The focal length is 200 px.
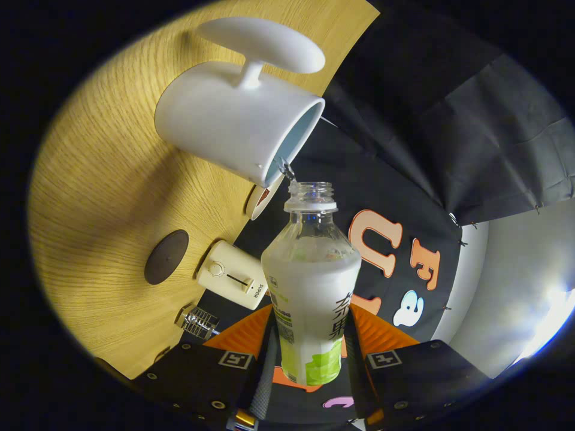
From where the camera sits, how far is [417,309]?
2.440 feet

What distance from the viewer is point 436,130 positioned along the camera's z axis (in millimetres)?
624

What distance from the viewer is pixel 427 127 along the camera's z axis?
64.0 cm

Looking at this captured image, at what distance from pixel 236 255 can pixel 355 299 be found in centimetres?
53.4

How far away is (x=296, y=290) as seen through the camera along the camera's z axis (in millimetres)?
89

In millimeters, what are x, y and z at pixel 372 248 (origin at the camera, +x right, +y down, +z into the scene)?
(348, 154, 748)

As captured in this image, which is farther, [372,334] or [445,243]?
[445,243]

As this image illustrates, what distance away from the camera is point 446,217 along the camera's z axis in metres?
1.02

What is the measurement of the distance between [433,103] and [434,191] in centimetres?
63.4

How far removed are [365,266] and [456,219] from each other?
0.98 meters

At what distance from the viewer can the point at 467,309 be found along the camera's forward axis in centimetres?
112.8

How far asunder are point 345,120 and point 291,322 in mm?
987

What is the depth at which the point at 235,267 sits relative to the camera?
36.2 cm

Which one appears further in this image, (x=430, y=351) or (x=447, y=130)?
(x=447, y=130)

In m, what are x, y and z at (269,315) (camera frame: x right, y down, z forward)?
(-0.014, 0.078, 0.118)

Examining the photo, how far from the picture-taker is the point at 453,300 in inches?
36.10

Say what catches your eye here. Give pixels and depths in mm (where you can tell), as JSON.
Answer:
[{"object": "white cup", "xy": [238, 120]}, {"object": "cream toaster-like appliance", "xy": [231, 274], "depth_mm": 354}, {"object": "desk", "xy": [97, 191]}, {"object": "dark round coaster", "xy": [166, 257]}]

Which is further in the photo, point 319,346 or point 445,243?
point 445,243
